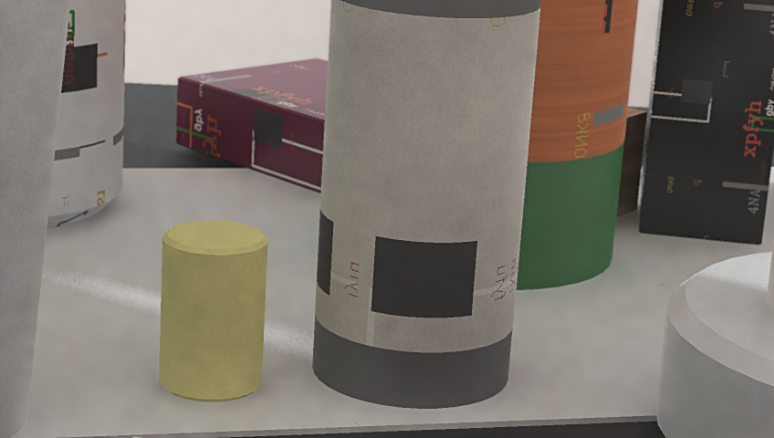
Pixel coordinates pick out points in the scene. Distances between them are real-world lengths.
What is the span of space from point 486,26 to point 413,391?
0.093 m

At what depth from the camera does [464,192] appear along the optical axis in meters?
0.432

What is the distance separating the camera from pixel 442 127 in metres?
0.426

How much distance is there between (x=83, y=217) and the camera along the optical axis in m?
0.579

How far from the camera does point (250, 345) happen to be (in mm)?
443

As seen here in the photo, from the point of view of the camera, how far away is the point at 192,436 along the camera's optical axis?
42.5cm

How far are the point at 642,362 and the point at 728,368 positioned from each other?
8.8cm

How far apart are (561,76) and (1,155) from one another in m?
0.196

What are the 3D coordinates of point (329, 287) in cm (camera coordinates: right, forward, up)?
(-1.5, 45.1, -1.7)

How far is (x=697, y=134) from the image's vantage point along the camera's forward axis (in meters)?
0.593

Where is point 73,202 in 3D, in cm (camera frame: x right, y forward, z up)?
(-9.9, 56.8, 0.5)

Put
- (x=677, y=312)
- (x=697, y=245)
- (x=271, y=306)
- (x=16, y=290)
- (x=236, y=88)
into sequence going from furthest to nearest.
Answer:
1. (x=236, y=88)
2. (x=697, y=245)
3. (x=271, y=306)
4. (x=677, y=312)
5. (x=16, y=290)

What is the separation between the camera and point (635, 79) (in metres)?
3.300

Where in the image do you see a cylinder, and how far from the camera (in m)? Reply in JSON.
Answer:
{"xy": [213, 310], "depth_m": 0.435}

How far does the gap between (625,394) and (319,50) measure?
2.899 m

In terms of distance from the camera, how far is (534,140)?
0.527 metres

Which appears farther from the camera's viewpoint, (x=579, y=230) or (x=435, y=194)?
(x=579, y=230)

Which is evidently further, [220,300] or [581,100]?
[581,100]
